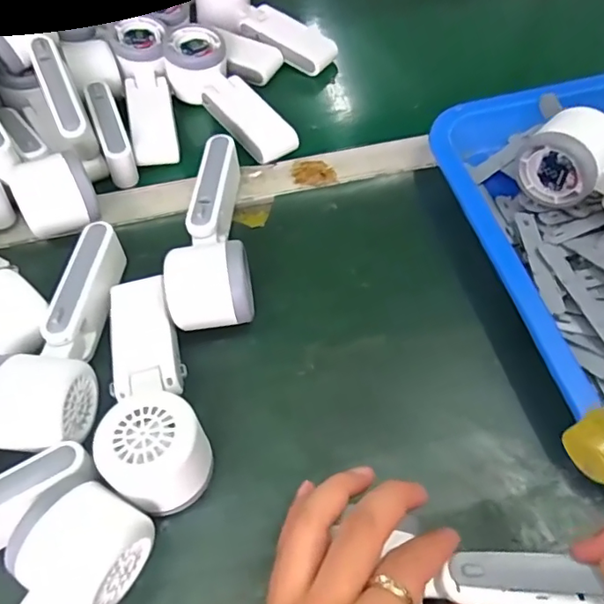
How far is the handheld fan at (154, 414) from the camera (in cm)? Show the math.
Opposite edges: (112, 288), (176, 512)
Actual size ≈ 14.6 cm
Size in pixels = sqrt((176 - 112)^2 + (512 - 288)^2) = 233 px
Focal length ≈ 540 px
Distance = focal length * actual size / size in pixels = 540 * 14.6 / 233 = 33.8 cm
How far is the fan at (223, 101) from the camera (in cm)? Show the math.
Opposite edges: (170, 31), (273, 161)
Actual size ≈ 15.3 cm
Size in pixels = sqrt((273 - 170)^2 + (161 - 31)^2) = 166 px
Distance = focal length * actual size / size in pixels = 540 * 15.3 / 166 = 49.8 cm
